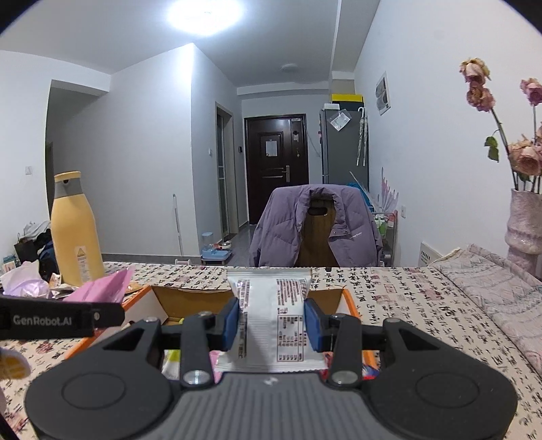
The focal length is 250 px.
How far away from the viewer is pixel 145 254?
2951 mm

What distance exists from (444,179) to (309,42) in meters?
2.639

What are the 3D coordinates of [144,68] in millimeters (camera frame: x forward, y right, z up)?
(2304, -1617, 2240)

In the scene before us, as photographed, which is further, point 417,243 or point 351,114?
point 351,114

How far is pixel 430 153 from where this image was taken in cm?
115.8

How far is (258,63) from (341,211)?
3.266 m

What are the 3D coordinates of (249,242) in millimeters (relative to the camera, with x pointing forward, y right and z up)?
(3664, -328, 27)

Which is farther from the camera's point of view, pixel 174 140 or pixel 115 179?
pixel 115 179

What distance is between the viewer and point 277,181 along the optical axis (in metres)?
4.661

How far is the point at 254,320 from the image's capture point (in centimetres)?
13.2

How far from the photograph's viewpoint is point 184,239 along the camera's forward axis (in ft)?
9.278

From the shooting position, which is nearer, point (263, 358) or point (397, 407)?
point (397, 407)

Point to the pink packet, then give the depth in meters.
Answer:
[102,288], 0.166 meters

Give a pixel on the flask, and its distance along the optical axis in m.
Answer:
[76,227], 0.492 m

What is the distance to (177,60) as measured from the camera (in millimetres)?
2250

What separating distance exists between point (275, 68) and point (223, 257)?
301.3cm

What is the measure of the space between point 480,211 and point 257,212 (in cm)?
430.8

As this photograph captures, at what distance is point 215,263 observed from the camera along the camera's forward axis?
2.824m

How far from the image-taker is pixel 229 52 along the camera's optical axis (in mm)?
2621
